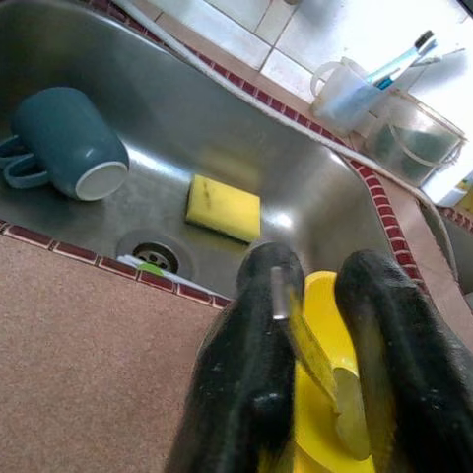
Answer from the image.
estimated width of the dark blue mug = 0.11m
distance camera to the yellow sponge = 0.51m
